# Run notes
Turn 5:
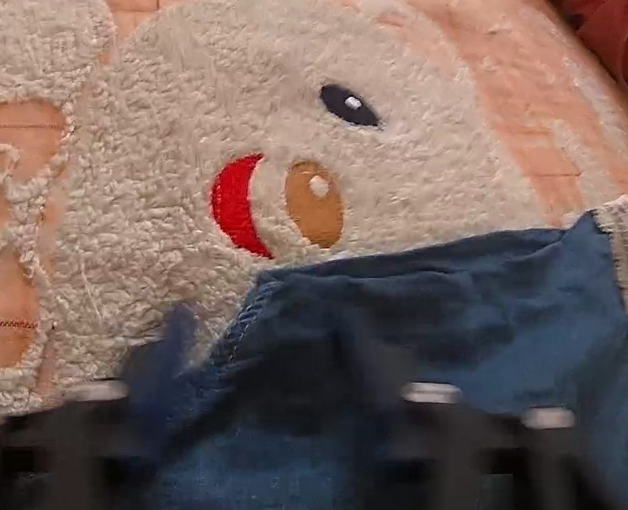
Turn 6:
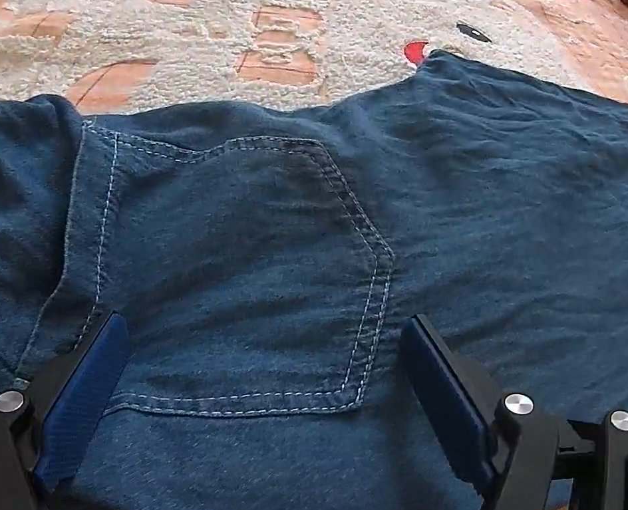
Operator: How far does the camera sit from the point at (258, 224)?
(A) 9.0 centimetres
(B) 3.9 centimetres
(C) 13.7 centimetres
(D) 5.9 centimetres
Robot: C
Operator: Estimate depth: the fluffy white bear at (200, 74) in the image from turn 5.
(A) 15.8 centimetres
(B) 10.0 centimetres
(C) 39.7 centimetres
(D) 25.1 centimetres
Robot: A
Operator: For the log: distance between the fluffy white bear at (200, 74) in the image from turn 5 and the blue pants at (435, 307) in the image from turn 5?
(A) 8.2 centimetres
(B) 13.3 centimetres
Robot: B
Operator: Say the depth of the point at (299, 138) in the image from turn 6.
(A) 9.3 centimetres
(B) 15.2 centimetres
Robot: B
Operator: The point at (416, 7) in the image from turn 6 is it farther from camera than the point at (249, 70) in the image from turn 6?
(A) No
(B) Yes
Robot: B
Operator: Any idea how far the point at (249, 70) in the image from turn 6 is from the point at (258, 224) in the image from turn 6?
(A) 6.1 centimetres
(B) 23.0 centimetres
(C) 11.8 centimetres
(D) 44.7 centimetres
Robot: C
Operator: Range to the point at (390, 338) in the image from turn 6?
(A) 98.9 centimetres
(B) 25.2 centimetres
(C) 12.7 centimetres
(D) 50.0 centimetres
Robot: C
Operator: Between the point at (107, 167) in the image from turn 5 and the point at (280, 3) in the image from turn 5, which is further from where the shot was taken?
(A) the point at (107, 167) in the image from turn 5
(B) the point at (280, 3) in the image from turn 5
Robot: B
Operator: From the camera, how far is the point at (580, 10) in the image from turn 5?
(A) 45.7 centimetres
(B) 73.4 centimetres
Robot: A
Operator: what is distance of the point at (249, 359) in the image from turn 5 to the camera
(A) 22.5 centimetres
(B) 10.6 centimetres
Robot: B
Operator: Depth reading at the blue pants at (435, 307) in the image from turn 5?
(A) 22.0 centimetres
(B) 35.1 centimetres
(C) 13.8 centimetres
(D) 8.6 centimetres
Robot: C
